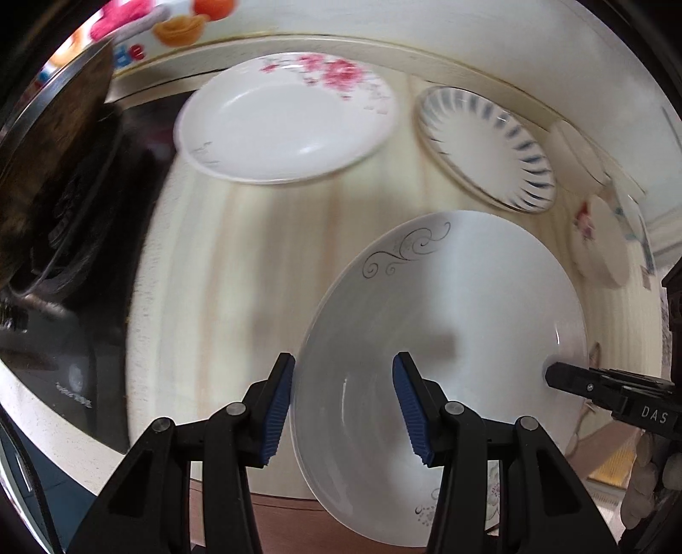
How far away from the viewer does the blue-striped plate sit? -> 10.1 in
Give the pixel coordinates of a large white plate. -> (x=448, y=307)
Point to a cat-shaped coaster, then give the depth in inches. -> cat-shaped coaster not visible
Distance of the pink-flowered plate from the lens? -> 9.3 in
